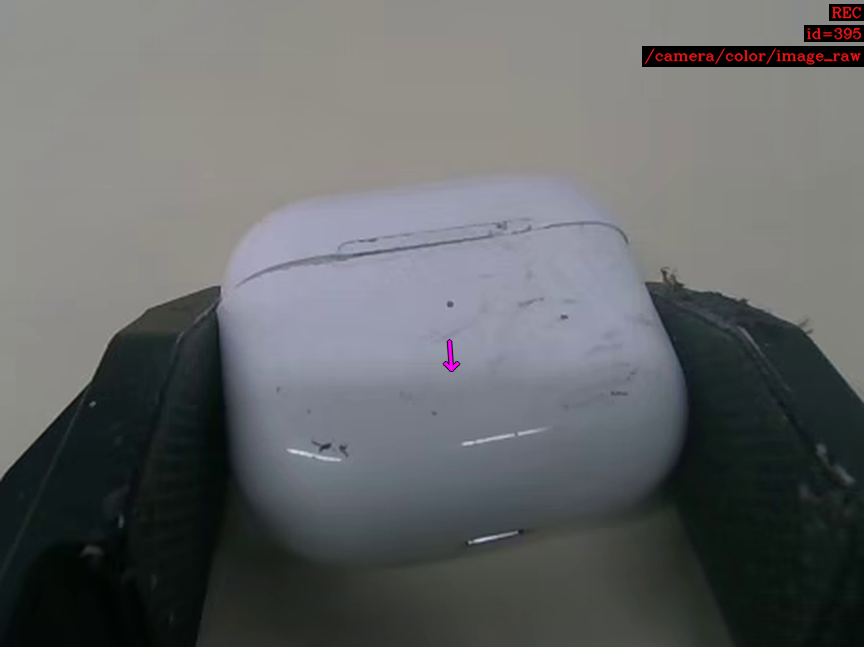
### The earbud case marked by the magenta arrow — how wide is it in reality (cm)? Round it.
5 cm

